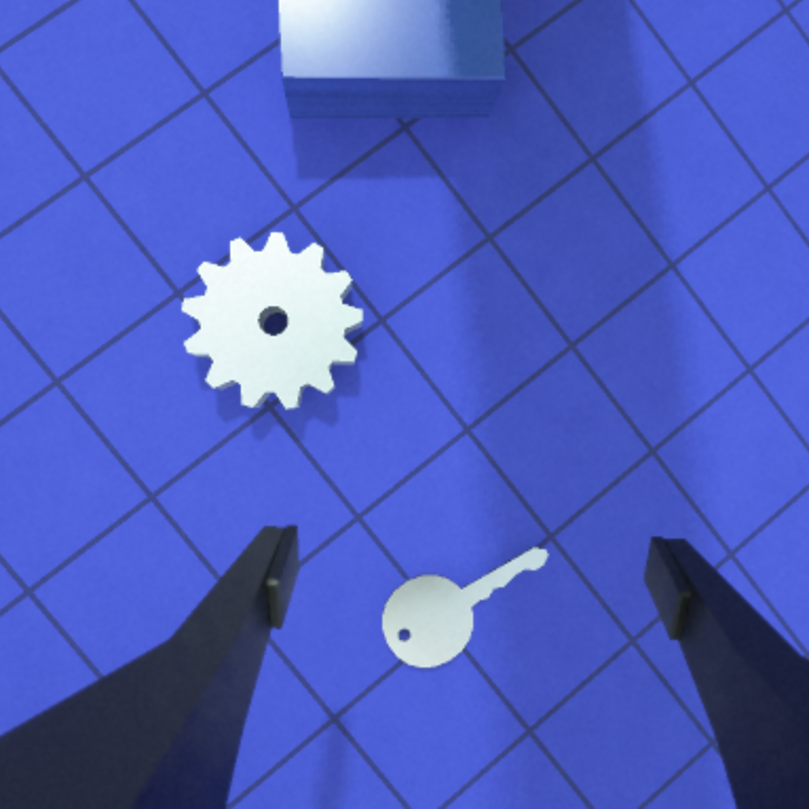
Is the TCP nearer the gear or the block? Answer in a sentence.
The answer is the gear.
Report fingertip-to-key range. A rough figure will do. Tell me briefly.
0.09 meters in a straight line.
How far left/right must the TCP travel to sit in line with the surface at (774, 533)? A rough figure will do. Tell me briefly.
Just about 0.10 meters to the right.
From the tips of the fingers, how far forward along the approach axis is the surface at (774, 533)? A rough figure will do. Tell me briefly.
Around 0.09 meters to go.
